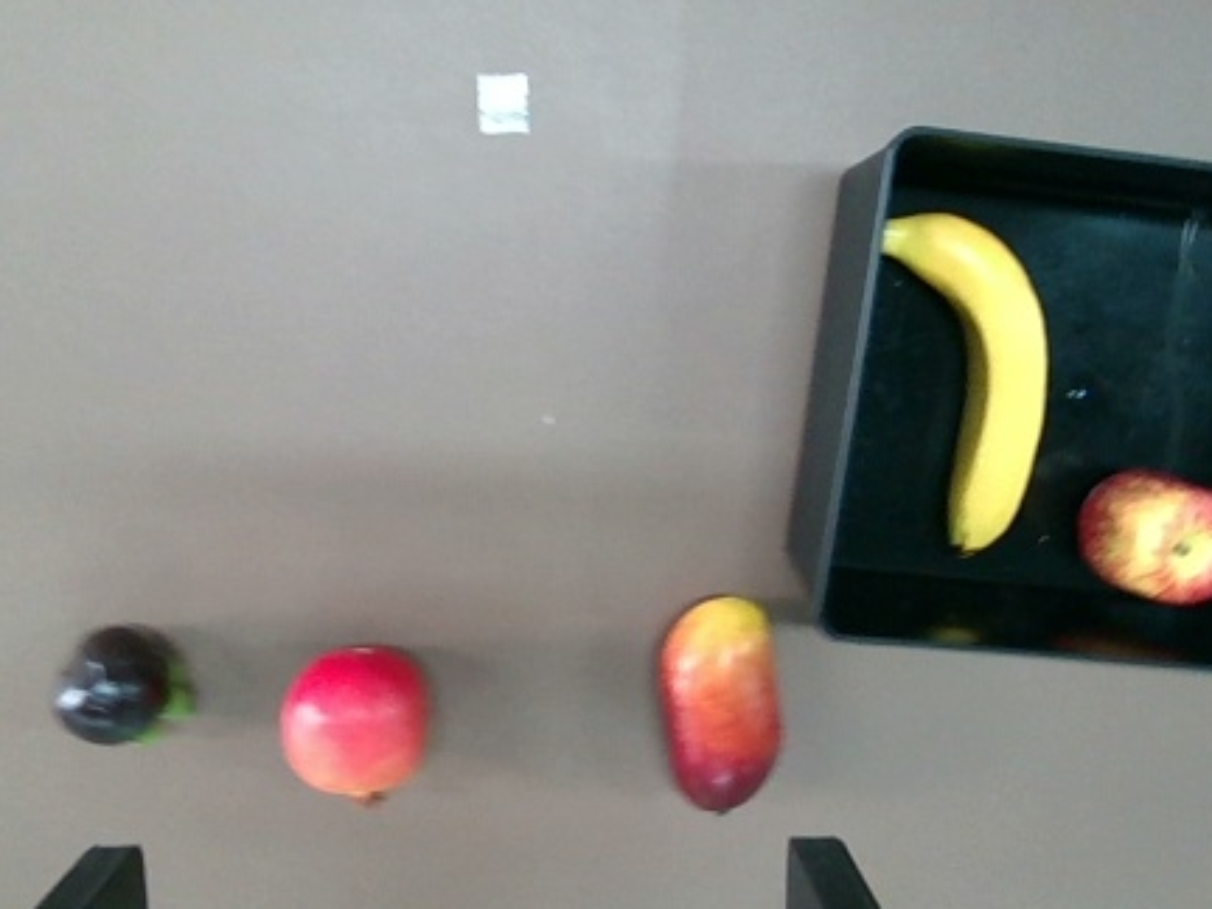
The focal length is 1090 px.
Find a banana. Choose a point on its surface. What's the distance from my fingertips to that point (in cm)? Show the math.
Where the fingertips would meet: at (473, 866), depth ≈ 16.4 cm
Banana: at (955, 253), depth ≈ 55.3 cm
Ahead = object depth − fingertip depth = 55.3 − 16.4 = 38.9 cm
Right of the fingertips ≈ 22.1 cm
Down from the fingertips ≈ -16.5 cm
Distance = √(ahead² + right² + down²) = √(38.9² + 22.1² + (-16.5)²) = 47.7 cm
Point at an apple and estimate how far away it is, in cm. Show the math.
Location: (1160, 534)
Edges: (1141, 596), (1180, 479)
Span in pixels = √((1180 − 1141)² + (596 − 479)²) = 123 px
Actual span ≈ 6.4 cm
Distance from the camera = focal length × actual span ÷ span in pixels = 1090 × 6.4 ÷ 123 = 56.7 cm
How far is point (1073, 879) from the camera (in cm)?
66.0
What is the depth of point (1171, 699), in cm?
64.1
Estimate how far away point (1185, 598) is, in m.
0.563
